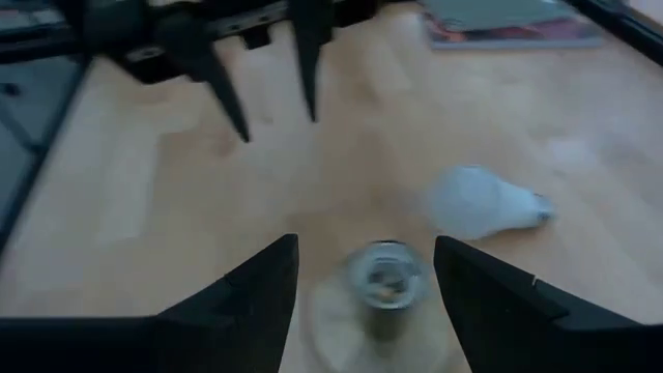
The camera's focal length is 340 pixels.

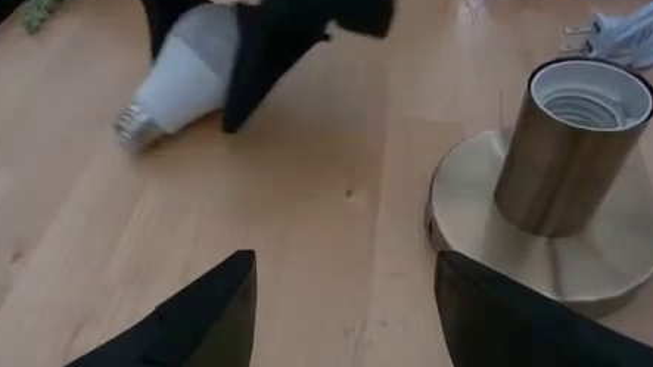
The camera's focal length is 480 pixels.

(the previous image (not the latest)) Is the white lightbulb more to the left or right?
right
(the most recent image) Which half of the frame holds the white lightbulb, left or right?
left
